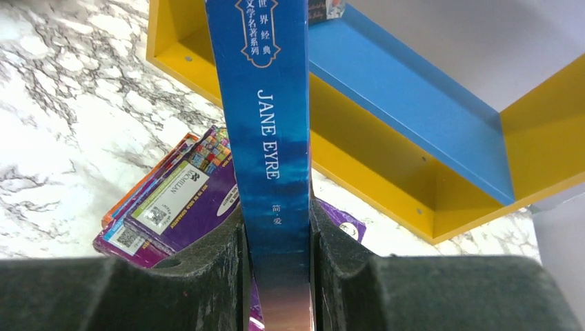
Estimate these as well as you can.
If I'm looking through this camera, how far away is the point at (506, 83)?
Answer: 54 centimetres
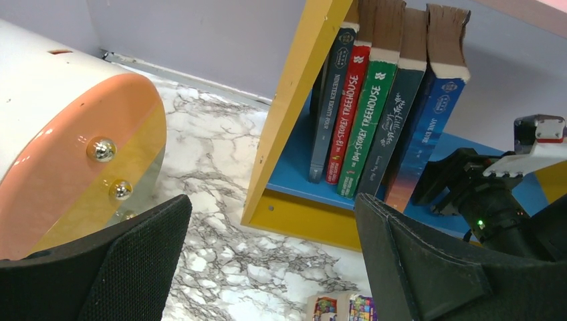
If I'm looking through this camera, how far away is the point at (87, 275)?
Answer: 7 centimetres
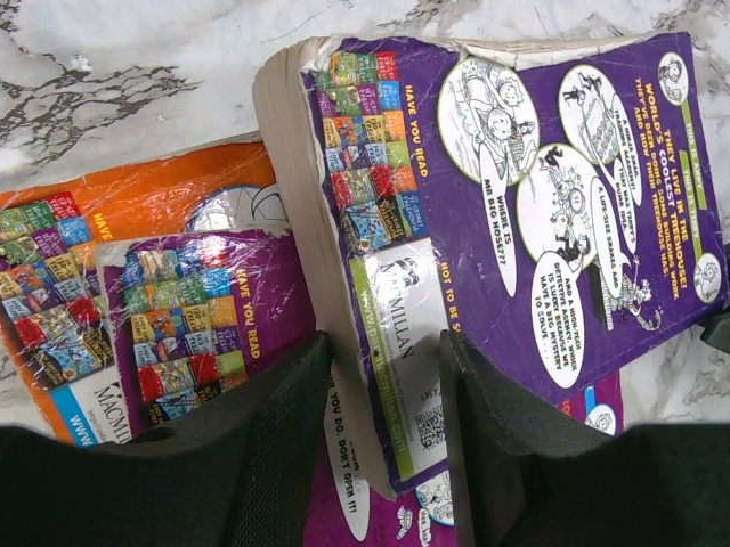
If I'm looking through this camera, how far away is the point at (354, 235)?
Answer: 14 centimetres
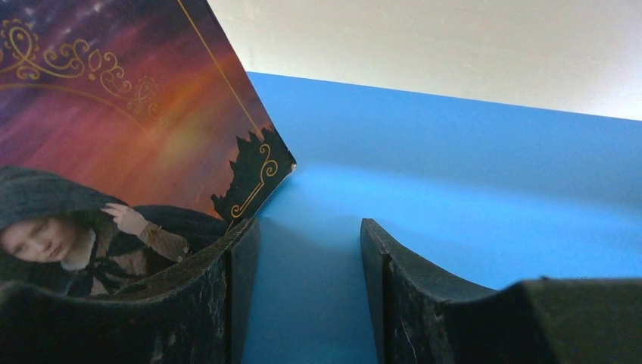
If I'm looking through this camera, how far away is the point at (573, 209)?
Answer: 16 centimetres
